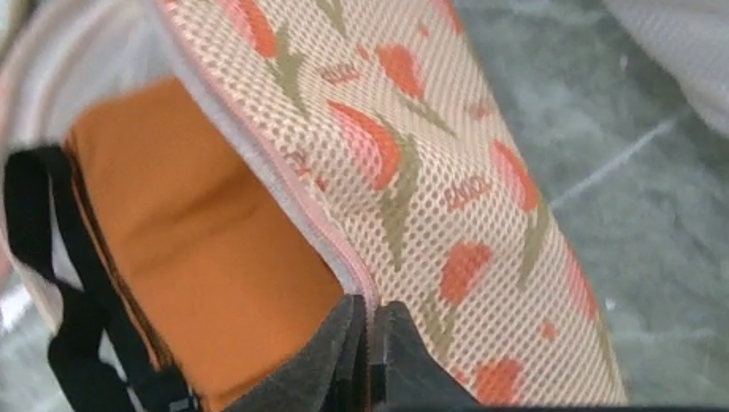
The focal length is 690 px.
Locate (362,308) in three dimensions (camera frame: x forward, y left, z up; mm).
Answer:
(135, 0, -20)

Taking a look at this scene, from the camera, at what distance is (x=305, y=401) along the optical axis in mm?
87

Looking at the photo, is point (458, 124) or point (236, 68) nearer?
point (236, 68)

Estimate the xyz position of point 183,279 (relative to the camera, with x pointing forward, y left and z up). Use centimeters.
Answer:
(25.6, 6.7, -2.7)

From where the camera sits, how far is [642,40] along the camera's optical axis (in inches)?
11.24

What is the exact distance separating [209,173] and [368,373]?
0.572 ft

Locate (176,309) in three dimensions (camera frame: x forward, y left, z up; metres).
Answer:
(0.252, 0.068, -0.038)

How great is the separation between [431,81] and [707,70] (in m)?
0.124

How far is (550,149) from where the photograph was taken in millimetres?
299

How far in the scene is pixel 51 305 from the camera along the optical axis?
258 millimetres

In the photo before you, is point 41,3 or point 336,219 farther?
point 41,3

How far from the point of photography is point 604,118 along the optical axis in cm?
30.0

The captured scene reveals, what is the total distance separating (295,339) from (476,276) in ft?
0.291

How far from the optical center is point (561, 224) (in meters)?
0.294

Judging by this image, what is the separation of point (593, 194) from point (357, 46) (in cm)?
14.4

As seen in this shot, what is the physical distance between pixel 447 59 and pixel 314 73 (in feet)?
0.261

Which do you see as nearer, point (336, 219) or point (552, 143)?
point (336, 219)

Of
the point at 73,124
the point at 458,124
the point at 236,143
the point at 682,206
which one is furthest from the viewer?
the point at 682,206

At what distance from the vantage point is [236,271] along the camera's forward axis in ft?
0.855

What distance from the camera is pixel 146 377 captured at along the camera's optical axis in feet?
0.809

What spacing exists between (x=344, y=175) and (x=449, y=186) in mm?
38

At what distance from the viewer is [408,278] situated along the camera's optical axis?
172 millimetres

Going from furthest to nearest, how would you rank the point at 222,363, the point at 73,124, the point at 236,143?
the point at 73,124
the point at 222,363
the point at 236,143
